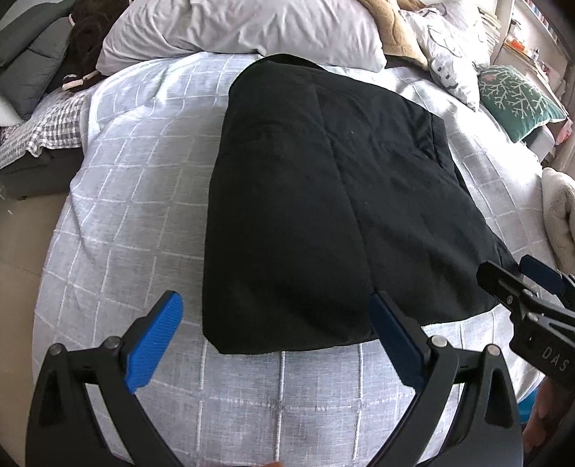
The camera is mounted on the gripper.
Using depth, how far is the black garment at (x=332, y=203) from the grey checked bedspread at (x=141, y=203)? (Unit: cm)
Answer: Just about 23.7 centimeters.
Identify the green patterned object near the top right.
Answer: It is a cushion with a light leaf-like pattern.
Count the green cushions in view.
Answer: one
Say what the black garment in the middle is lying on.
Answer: a bed with a pale grey cover
